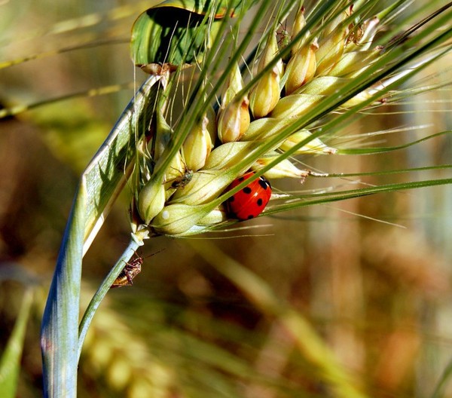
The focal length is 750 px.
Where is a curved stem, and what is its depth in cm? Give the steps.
Pixel: (106, 286)
Opposite edges: (77, 356), (138, 234)
Apparent span = √((138 − 77)² + (356 − 234)²) = 136 px
Actual span ≈ 1.5 cm
Distance = focal length × actual span ÷ apparent span = 750 × 1.5 ÷ 136 = 8.3 cm
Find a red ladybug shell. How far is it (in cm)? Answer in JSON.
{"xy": [248, 197], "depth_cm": 9.1}
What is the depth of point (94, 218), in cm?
8.8
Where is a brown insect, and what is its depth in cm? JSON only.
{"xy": [129, 271], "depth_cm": 9.5}
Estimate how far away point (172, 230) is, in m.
0.084
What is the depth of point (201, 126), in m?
0.084
